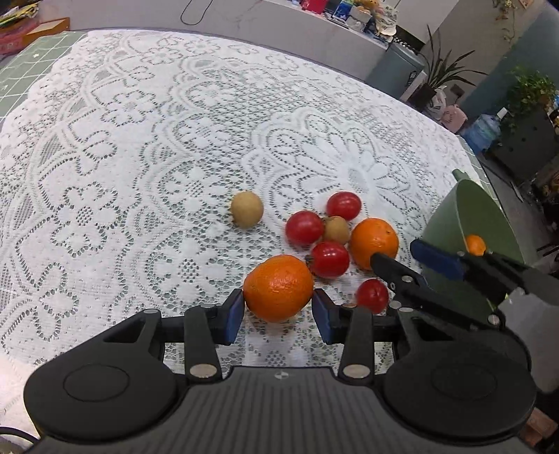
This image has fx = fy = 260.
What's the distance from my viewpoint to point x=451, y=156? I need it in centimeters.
Close to 47.0 centimeters.
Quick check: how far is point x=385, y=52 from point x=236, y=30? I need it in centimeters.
The distance is about 95.6 centimeters.
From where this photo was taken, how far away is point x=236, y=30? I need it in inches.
It's 46.6 inches away.
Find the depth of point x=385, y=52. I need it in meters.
Around 1.307 meters.
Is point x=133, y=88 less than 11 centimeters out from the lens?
No
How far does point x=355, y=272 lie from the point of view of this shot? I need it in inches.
9.0 inches from the camera.
